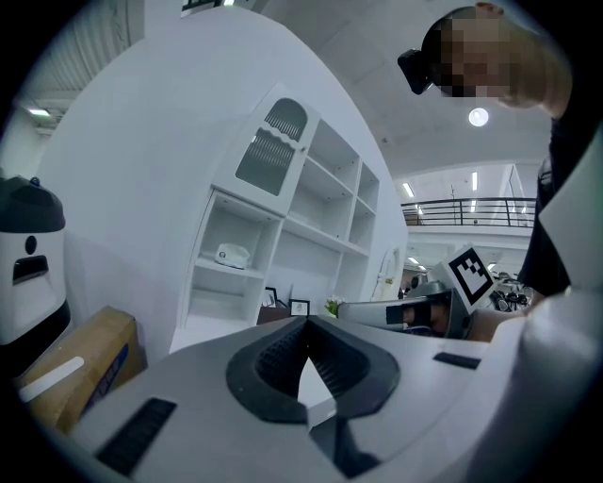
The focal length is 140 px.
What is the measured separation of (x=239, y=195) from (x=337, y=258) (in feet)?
2.885

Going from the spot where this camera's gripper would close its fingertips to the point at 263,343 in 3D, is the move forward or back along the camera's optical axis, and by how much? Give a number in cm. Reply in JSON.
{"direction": "back", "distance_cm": 4.6}

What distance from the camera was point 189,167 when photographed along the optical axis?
537mm

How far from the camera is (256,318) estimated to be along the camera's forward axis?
0.514 metres

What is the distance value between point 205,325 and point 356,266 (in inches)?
38.84

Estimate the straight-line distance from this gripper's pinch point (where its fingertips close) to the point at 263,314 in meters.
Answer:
0.608

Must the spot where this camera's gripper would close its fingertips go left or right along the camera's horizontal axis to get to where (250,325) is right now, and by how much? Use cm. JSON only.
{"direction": "left", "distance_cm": 22.7}

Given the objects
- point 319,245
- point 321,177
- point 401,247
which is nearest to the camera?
point 321,177

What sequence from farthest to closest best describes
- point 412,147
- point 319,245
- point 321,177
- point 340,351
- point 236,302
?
point 412,147
point 319,245
point 321,177
point 236,302
point 340,351

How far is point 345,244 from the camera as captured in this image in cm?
80.3

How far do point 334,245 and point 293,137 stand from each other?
2.161 feet

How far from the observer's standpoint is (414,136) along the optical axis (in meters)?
3.131

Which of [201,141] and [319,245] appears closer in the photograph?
[201,141]

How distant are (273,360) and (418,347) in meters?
0.076

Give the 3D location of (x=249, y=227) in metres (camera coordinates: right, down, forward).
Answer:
(-0.279, -0.077, 0.712)

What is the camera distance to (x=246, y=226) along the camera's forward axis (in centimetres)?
70.3

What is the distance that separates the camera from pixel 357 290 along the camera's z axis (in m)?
0.971

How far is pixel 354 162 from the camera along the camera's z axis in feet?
2.910

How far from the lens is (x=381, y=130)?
3.518m

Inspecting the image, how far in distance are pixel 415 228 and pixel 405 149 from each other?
2.697 meters

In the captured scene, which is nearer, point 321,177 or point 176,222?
point 176,222

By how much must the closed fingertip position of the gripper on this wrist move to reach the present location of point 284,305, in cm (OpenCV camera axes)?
(-11.0, 29.1, 63.0)

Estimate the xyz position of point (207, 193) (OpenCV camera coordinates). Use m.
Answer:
(-0.313, -0.161, 0.406)

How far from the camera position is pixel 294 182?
0.572 m

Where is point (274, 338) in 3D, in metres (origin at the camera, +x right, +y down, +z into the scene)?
(-0.016, 0.055, 0.071)

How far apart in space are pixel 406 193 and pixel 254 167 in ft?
19.970

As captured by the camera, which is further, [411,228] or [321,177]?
[411,228]
